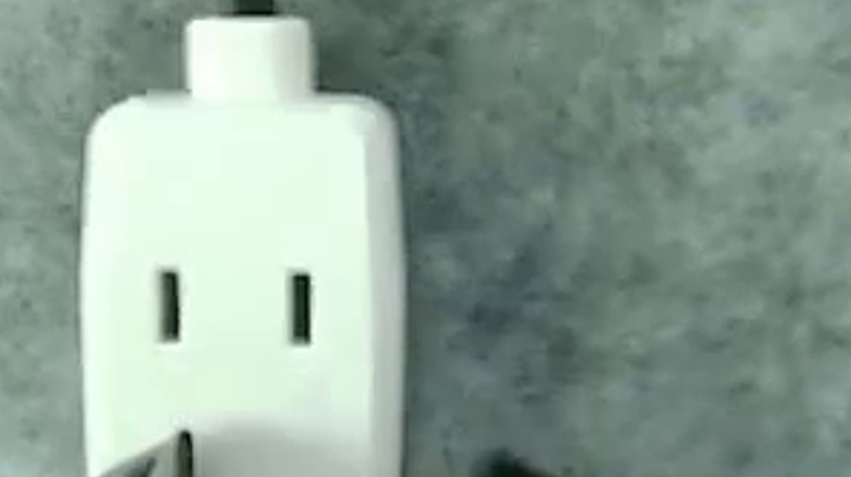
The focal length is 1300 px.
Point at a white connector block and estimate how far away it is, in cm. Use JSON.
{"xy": [245, 245], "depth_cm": 10.2}
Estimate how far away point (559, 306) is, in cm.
12.0
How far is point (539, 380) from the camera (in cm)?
12.1
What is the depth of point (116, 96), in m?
0.118
